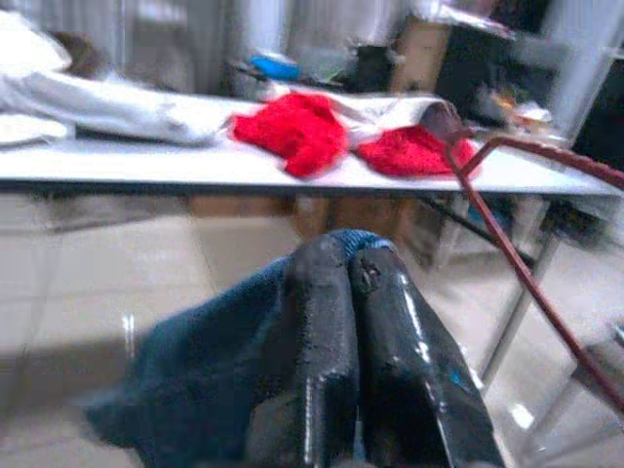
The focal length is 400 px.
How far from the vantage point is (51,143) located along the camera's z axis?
0.527 meters

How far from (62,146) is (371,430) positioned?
0.599 meters

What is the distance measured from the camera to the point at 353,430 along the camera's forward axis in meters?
0.061

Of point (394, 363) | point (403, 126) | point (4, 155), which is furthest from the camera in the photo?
point (403, 126)

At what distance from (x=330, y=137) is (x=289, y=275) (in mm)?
594

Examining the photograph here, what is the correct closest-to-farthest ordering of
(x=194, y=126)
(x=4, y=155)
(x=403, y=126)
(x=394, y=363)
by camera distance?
(x=394, y=363) < (x=4, y=155) < (x=194, y=126) < (x=403, y=126)

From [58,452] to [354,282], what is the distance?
3.550ft

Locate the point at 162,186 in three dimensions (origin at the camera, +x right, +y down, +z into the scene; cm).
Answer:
(-18.7, -5.9, 48.5)

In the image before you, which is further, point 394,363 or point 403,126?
point 403,126

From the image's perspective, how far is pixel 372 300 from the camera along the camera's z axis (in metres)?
0.071

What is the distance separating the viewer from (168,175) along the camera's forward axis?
1.664 feet

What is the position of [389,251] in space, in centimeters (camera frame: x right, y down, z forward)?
(1.7, 0.4, 8.8)

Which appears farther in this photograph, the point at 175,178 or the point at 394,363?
the point at 175,178

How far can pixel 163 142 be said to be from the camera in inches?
24.56

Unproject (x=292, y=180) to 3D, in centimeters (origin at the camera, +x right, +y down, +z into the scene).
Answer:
(-3.3, -7.9, 58.0)

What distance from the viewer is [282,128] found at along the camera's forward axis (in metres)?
0.667

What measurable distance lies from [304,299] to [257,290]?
0.143 feet

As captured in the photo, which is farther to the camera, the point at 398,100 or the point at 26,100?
the point at 398,100

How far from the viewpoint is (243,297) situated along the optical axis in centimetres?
11.4

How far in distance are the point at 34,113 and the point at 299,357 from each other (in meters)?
0.624

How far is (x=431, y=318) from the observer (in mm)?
68

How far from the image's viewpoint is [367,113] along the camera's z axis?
2.861ft

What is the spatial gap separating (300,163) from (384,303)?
53.2cm
